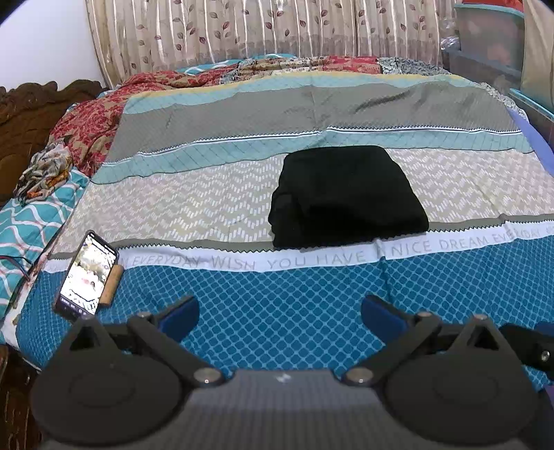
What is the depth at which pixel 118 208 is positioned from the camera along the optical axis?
1.631 ft

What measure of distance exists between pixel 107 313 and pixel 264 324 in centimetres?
22.5

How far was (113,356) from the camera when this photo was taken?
0.058m

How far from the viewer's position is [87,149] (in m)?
0.628

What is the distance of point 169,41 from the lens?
936 mm

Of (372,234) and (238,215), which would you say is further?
(238,215)

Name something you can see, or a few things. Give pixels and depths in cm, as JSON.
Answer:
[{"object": "black pants", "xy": [346, 197], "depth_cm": 31.6}, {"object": "striped bedspread", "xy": [242, 207], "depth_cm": 42.7}, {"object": "lit phone", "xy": [88, 273], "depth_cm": 30.9}]

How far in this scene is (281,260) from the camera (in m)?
0.339

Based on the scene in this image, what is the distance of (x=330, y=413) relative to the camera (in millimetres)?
46

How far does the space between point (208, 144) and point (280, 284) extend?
44.1cm

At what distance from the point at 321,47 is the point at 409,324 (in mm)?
1320

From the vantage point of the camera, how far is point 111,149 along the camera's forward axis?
0.651 meters

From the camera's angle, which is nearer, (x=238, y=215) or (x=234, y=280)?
(x=234, y=280)

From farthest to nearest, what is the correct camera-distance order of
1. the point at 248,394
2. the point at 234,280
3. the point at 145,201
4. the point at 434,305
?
1. the point at 145,201
2. the point at 234,280
3. the point at 434,305
4. the point at 248,394

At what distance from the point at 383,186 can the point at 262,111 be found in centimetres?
44.2

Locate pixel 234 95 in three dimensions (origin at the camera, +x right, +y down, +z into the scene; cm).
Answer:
(-14.8, -42.8, 67.9)

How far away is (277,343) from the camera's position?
253 millimetres

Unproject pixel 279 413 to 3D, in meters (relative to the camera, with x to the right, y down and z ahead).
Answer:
(-0.001, 0.038, 0.046)
